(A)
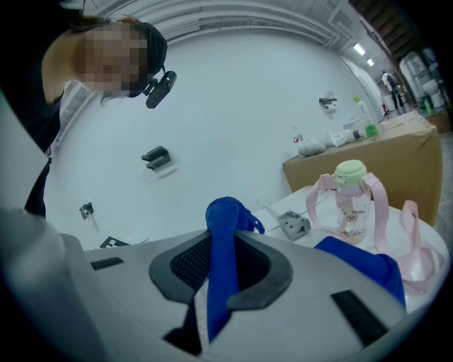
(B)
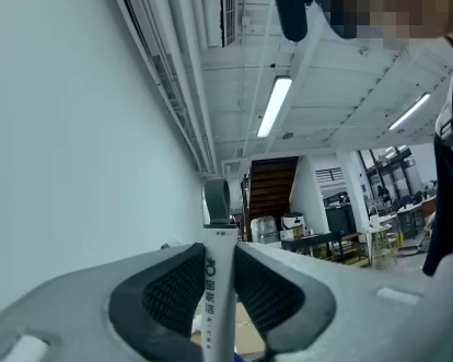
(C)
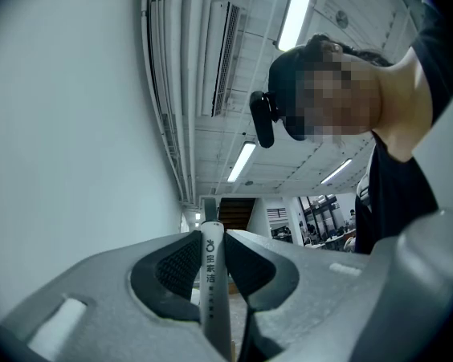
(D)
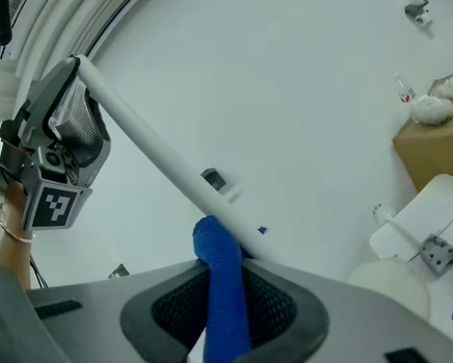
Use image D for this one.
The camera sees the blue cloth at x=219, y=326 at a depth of 2.9 inches.
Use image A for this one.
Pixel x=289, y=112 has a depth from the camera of 30.0 inches.
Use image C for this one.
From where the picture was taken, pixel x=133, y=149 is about 36.9 inches away.
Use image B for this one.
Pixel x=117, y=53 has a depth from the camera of 32.5 inches.
